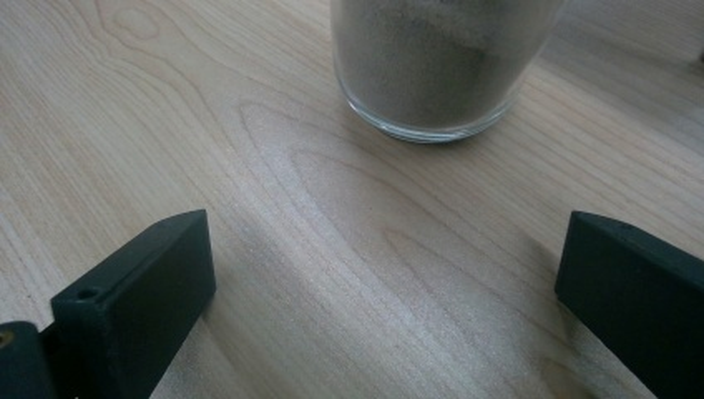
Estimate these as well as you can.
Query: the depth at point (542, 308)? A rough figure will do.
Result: 90 mm.
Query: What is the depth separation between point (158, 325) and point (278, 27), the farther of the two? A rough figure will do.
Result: 75 mm.
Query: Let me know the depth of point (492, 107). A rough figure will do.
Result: 106 mm.
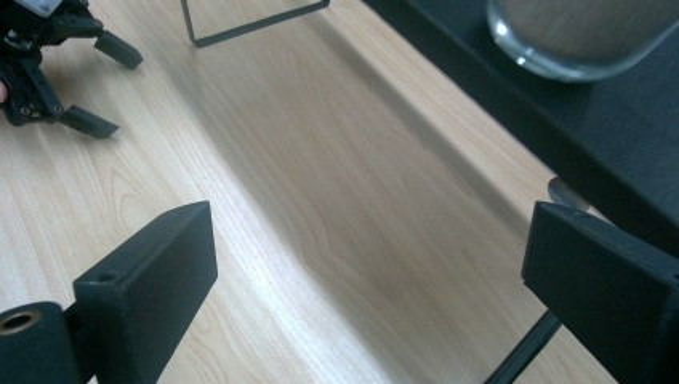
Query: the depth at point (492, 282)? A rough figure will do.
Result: 301 mm.
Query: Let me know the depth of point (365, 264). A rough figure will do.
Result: 291 mm.
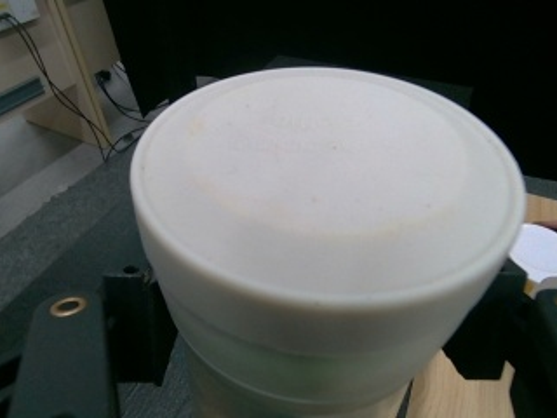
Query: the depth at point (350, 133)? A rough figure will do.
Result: 74 mm.
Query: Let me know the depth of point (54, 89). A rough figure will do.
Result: 1360 mm.
